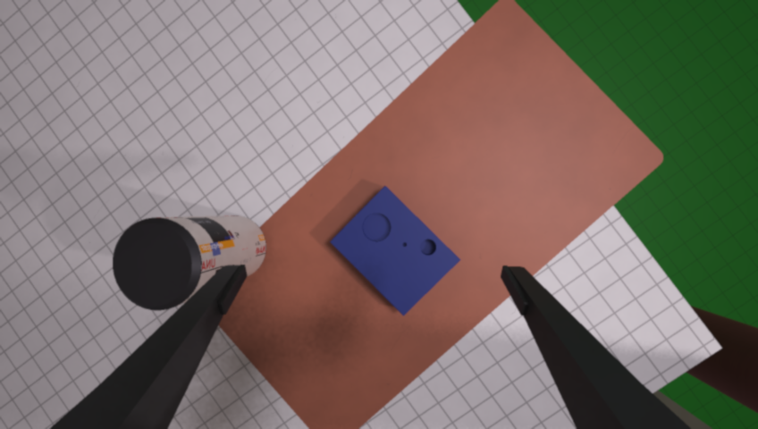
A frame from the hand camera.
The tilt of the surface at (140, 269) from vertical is 90°.
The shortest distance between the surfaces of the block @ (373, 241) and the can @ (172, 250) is 7.1 centimetres.
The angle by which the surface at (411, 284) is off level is 0°.
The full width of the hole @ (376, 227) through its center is 2.7 centimetres.
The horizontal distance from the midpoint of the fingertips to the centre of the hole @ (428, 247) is 3.7 centimetres.
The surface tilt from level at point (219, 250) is 90°.
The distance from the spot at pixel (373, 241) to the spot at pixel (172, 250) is 16.2 centimetres.
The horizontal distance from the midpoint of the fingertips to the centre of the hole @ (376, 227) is 1.6 centimetres.
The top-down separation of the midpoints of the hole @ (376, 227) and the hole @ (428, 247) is 5.2 centimetres.
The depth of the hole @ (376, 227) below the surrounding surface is 0.5 centimetres.
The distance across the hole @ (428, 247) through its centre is 1.5 centimetres.
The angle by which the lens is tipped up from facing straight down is 4°.
